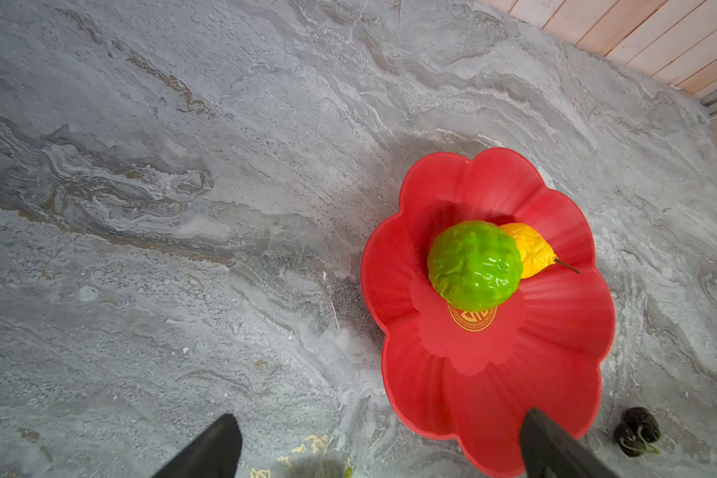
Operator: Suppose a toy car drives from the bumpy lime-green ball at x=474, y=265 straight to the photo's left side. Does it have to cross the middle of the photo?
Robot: Yes.
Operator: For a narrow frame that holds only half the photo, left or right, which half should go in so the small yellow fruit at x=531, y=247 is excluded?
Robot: Left.
